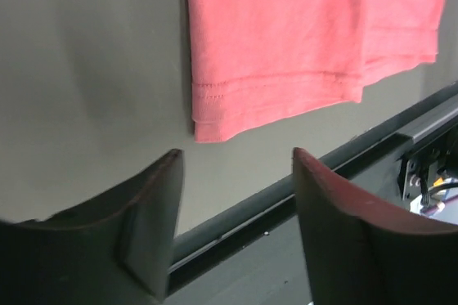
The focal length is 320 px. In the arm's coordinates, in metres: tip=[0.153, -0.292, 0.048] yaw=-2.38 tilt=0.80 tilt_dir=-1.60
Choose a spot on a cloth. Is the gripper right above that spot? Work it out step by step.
Cloth: pixel (311, 8)
Where the gripper would land: (199, 132)
Error right in the image ≈ 0.082 m
Error up in the image ≈ 0.063 m
Image right, in the arm's axes = (cos(yaw), sin(yaw)) = (cos(-2.38), sin(-2.38)) = (-0.724, -0.690)
Image up, in the arm's axes = (-sin(yaw), cos(yaw)) = (0.690, -0.724)
Move = error right · image right + error up · image up = 0.082 · (-0.724, -0.690) + 0.063 · (0.690, -0.724) = (-0.016, -0.102) m
Target = tip + move = (0.153, -0.292) + (-0.016, -0.102) = (0.137, -0.394) m
Distance to move = √((-0.016)² + (-0.102)²) = 0.103 m
Lined up (within 0.02 m)? 0.103 ≥ 0.02, so no
